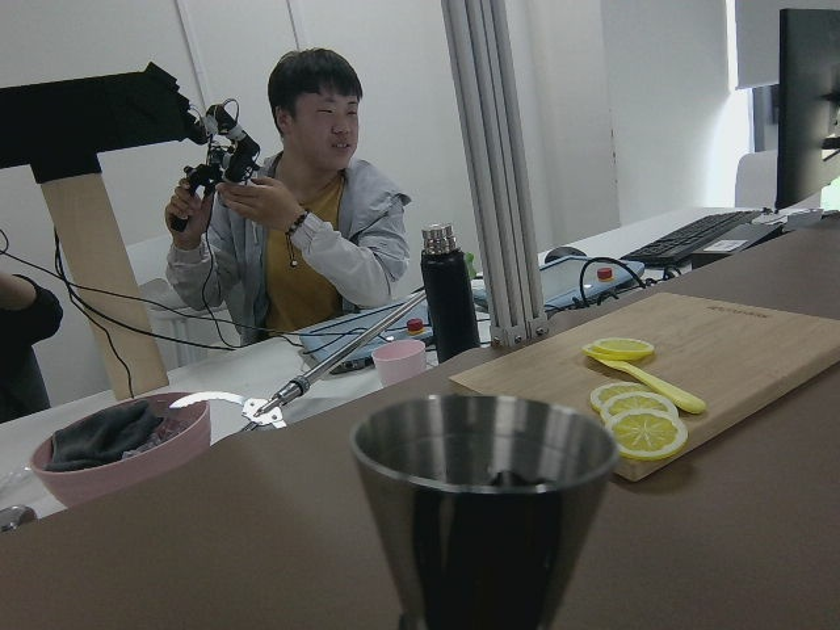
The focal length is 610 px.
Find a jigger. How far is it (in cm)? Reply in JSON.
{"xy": [503, 538], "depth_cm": 14.8}
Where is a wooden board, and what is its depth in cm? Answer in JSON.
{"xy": [736, 355], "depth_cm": 56.1}
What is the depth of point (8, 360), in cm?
130.5
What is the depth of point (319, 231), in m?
1.233
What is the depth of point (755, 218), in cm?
148.5
